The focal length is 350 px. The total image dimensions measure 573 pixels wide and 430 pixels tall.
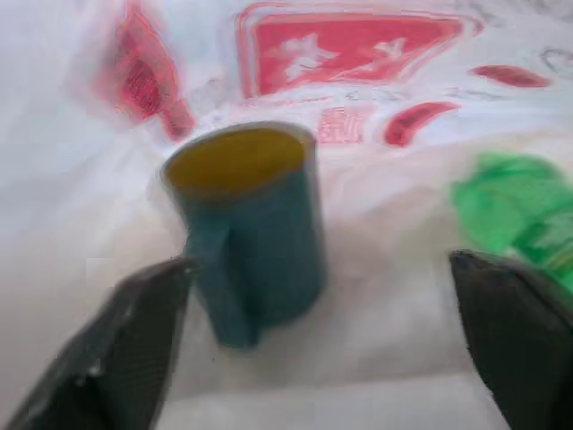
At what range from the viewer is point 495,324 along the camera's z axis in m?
0.079

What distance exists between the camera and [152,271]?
0.081m

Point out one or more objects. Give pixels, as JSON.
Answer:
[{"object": "teal mug", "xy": [246, 225]}]

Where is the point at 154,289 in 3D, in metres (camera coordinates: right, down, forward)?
(-0.028, 0.016, 0.076)

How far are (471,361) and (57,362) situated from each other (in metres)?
0.097

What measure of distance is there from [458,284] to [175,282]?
0.241ft

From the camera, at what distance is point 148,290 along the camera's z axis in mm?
74

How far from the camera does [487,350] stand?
0.081 meters

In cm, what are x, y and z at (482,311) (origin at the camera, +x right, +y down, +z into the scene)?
(4.8, 2.3, 8.4)

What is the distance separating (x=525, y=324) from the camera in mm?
70

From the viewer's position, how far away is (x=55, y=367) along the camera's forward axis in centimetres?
6.1

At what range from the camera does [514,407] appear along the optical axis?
0.239 ft

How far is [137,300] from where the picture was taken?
70 millimetres
